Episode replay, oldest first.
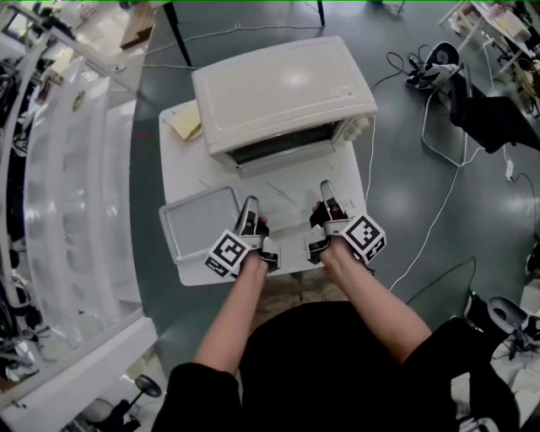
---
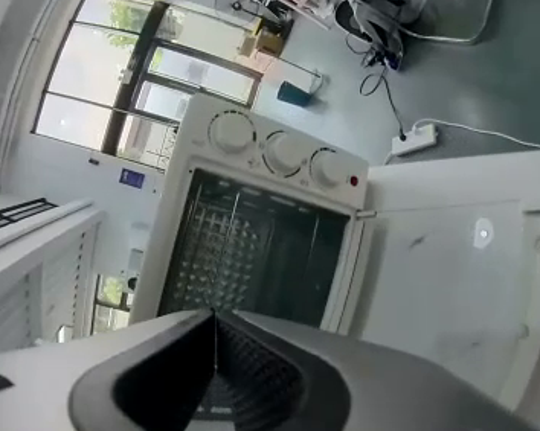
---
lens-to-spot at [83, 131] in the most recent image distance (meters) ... 3.34
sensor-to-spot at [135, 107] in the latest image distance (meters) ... 3.63
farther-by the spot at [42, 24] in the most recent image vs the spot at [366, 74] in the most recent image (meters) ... 0.58
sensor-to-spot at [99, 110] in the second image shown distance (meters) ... 3.39
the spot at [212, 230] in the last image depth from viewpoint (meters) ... 0.26
